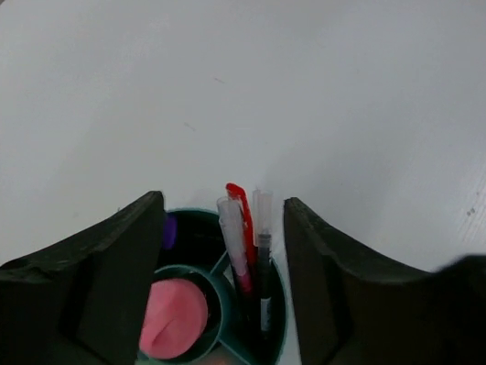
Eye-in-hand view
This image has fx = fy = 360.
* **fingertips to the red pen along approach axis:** 1.6 in.
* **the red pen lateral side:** Right.
